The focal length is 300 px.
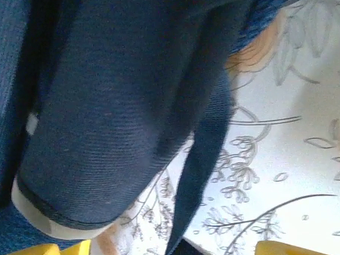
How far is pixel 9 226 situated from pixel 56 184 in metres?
0.046

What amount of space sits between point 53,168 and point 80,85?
0.096 ft

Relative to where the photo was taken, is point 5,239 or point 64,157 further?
point 5,239

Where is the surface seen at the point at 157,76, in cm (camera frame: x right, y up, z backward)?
(-0.3, 1.3, -7.5)

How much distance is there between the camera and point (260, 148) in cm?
13.5

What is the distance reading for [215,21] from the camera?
78 mm

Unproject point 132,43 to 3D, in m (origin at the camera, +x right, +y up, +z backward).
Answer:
(-0.009, 0.020, -0.071)

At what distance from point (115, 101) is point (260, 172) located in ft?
0.292

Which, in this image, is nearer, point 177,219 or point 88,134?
point 88,134

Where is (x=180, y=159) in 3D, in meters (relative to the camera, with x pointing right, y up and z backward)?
(0.006, -0.019, -0.177)

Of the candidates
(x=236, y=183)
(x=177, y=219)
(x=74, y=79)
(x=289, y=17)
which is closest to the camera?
(x=74, y=79)

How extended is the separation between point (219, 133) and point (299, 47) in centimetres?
5.1

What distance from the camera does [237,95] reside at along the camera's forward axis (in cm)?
13.6

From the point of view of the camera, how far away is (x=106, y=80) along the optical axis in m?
0.073

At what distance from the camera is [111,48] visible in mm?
71

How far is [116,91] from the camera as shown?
74mm

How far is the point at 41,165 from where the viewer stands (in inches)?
3.55

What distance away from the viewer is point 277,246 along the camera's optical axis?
0.083 meters

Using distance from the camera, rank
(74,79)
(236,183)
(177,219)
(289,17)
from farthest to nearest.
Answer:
(177,219) > (236,183) > (289,17) > (74,79)

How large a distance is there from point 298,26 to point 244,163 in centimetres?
6.4

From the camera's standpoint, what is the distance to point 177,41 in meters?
0.074

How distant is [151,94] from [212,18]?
0.024 m

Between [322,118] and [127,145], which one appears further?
[322,118]
